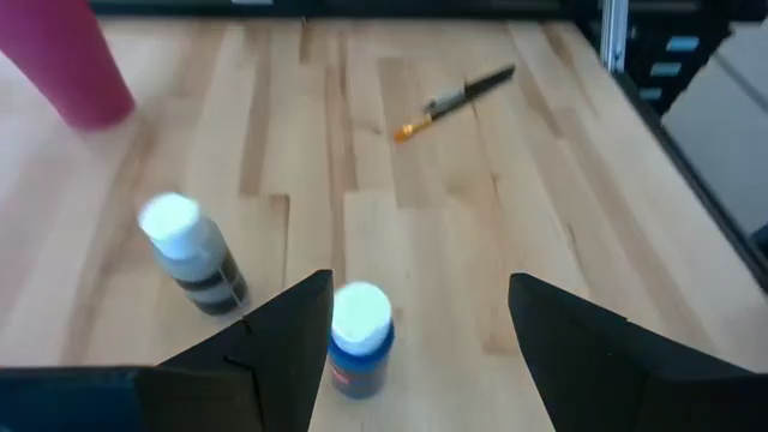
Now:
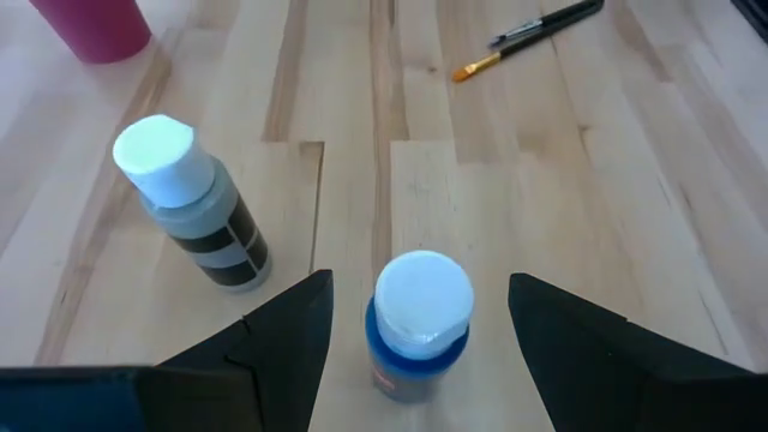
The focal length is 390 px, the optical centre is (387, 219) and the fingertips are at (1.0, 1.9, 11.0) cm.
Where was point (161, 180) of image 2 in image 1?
[173, 240]
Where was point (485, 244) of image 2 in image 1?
[419, 273]
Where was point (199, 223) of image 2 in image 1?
[199, 270]
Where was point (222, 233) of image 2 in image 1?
[216, 276]
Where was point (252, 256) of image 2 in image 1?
[236, 292]
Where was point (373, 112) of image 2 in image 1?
[329, 168]
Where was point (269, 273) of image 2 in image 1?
[248, 304]
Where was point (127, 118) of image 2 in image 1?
[120, 178]
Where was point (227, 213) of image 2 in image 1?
[219, 260]
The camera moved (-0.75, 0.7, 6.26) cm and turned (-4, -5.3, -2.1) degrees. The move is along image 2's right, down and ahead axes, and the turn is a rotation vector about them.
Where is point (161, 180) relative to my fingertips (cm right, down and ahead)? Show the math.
Match in image 1: (173, 240)
Lens distortion: small
Corrected for the turn = (173, 240) rotated by (4, 5.3, 2.1) degrees = (218, 206)
Parallax in x = 218 - 161 = 57 px
Pixels from centre = 218 - 387 = -169 px
Depth = (focal length * move right - pixels from centre * move ahead) / parallax = (390 * (-0.75) - (-169) * 6.26) / 57 = (-292.5 - (-1057.94)) / 57 = 765.44 / 57 = 13.4 cm
Right of the camera = (x - centre x) * depth / focal length = (161 - 387) * 13.4 / 390 = -7.8 cm
Down from the camera = (y - centre y) * depth / focal length = (180 - 219) * 13.4 / 390 = -1.3 cm
Offset = (right, down, depth) - fingertips = (-7.8, -1.3, 13.4) - (1.0, 1.9, 11.0) = (-8.8, -3.2, 2.4) cm
If I closed now, would that point be between the fingertips? no
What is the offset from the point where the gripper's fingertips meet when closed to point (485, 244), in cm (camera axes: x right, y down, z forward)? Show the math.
Match in image 1: (419, 273)
Lens distortion: small
Corrected for the turn = (419, 273) rotated by (4, 5.3, 2.1) degrees = (454, 248)
Parallax in x = 454 - 485 = -31 px
Pixels from centre = 454 - 387 = 67 px
Depth = (focal length * move right - pixels from centre * move ahead) / parallax = (390 * (-0.75) - 67 * 6.26) / (-31) = (-292.5 - 419.42) / (-31) = -711.92 / (-31) = 23.0 cm
Right of the camera = (x - centre x) * depth / focal length = (485 - 387) * 23.0 / 390 = 5.8 cm
Down from the camera = (y - centre y) * depth / focal length = (244 - 219) * 23.0 / 390 = 1.5 cm
Offset = (right, down, depth) - fingertips = (5.8, 1.5, 23.0) - (1.0, 1.9, 11.0) = (4.8, -0.4, 12.0) cm
If I closed now, would that point be between the fingertips? no
